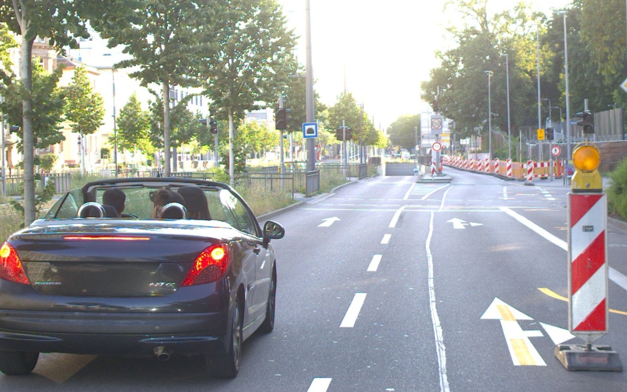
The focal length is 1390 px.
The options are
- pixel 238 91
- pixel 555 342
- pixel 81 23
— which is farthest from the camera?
pixel 238 91

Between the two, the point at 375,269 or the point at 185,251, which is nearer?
the point at 185,251

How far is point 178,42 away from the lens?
28.5 meters

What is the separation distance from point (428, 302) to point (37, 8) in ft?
23.5

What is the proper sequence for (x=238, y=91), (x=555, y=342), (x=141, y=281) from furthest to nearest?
1. (x=238, y=91)
2. (x=555, y=342)
3. (x=141, y=281)

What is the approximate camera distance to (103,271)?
8849 mm

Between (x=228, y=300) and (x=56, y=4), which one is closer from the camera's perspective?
(x=228, y=300)

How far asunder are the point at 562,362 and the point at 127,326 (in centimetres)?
360

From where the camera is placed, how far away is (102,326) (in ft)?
28.8

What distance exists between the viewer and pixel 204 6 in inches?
1109

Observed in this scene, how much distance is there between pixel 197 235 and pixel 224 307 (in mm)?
489

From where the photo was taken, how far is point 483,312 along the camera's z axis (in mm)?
13903

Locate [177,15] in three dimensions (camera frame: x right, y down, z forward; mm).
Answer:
(-2826, -3705, 28820)

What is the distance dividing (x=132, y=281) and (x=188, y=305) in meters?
0.40

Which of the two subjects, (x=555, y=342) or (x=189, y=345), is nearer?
(x=189, y=345)

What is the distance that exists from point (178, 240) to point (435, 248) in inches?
566

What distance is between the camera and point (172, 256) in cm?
885

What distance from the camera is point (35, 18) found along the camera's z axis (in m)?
18.2

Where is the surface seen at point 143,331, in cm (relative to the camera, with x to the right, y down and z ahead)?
(-107, 84, 874)

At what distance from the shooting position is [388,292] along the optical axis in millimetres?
15660

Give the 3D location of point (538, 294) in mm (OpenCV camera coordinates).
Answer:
(2534, 1093, 15691)

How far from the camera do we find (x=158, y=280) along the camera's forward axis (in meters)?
8.84

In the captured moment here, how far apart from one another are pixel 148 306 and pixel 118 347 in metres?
0.32
